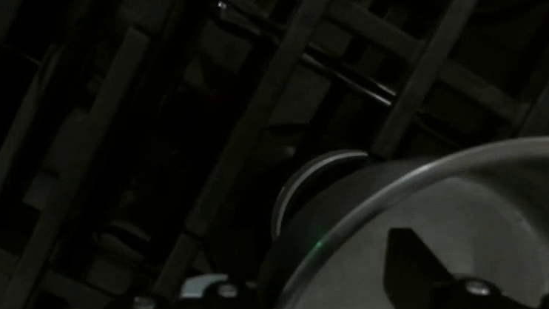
Q1. Which of pixel (206, 84) or the pot seen at (459, 239) is the shorter distance from the camera?
[A] pixel (206, 84) [B] the pot seen at (459, 239)
A1. B

Q2. Guess how far pixel (302, 10) is from the lens.
[A] 11.1 centimeters [B] 21.1 centimeters [C] 40.1 centimeters [D] 76.0 centimeters
A2. B

Q3. Find the distance between pixel (411, 99) and the camera.
[A] 10.6 centimeters [B] 5.1 centimeters [C] 45.8 centimeters [D] 22.0 centimeters
A3. D

Q4. Estimate the distance from the camera to pixel (378, 133).
[A] 15.1 centimeters [B] 22.1 centimeters [C] 10.2 centimeters [D] 7.0 centimeters
A4. B

Q5. I want to know how far pixel (379, 261) is from the camera.
[A] 46.3 centimeters [B] 10.0 centimeters [C] 4.6 centimeters [D] 21.5 centimeters
A5. D

Q6. Checking: how far is pixel (396, 290) from my camera right now?
[A] 6.0 centimeters [B] 16.1 centimeters [C] 9.8 centimeters
A6. B

